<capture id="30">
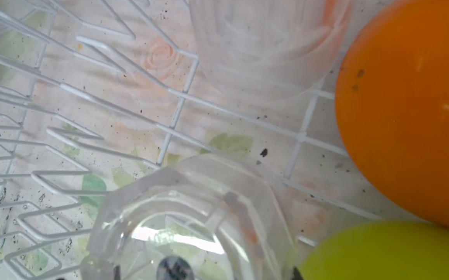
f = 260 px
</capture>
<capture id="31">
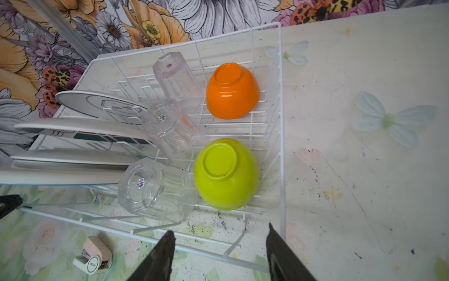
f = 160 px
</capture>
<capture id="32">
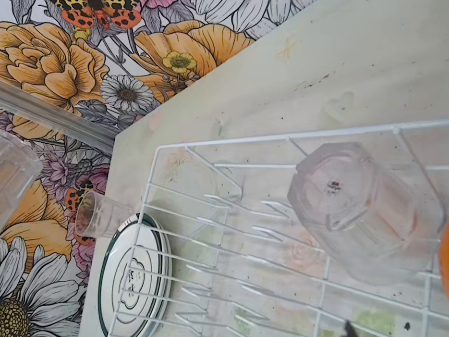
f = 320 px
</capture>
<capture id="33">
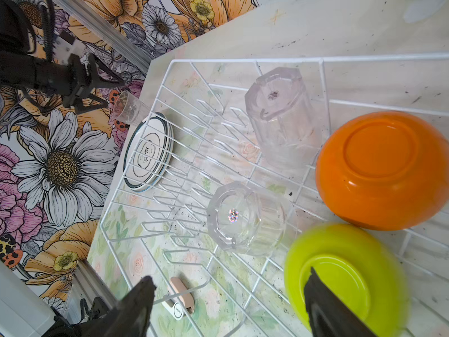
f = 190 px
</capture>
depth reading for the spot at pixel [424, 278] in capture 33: 17 centimetres
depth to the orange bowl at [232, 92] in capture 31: 28 centimetres
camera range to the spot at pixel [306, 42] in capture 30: 12 centimetres
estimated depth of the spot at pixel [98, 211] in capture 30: 21 centimetres
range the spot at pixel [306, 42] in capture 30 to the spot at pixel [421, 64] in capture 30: 4 centimetres
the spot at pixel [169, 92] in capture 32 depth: 70 centimetres
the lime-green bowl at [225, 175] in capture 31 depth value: 21 centimetres
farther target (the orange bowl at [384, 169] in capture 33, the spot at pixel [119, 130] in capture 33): the spot at pixel [119, 130] in capture 33
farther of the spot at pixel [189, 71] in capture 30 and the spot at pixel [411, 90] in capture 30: the spot at pixel [189, 71] in capture 30
